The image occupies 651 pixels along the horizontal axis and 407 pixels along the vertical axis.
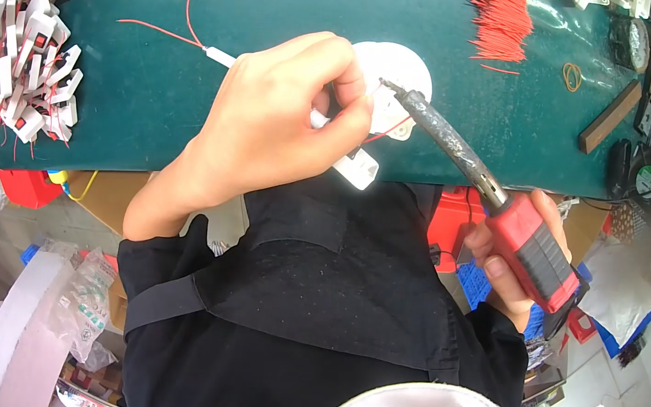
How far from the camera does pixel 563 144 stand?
0.895ft

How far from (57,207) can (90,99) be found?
155.0cm

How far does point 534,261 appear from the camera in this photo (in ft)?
0.418

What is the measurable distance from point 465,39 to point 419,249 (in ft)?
0.745

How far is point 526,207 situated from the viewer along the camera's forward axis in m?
0.129

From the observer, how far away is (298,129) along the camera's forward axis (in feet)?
0.449

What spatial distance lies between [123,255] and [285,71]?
262 millimetres

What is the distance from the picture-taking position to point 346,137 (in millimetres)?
152

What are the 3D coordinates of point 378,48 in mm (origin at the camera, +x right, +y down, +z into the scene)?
(37, -103, 168)

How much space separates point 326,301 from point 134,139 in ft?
0.839

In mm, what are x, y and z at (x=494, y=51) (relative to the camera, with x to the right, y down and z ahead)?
(171, -149, 216)

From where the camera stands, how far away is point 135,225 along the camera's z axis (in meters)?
0.240

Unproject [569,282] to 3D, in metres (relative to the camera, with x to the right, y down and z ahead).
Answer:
(0.151, 0.050, 0.121)

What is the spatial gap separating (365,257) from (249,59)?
0.212m

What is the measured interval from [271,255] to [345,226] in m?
0.098

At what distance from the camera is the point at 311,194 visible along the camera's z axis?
0.378 meters

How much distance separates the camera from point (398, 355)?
19.7 cm

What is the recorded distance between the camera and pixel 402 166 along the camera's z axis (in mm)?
288
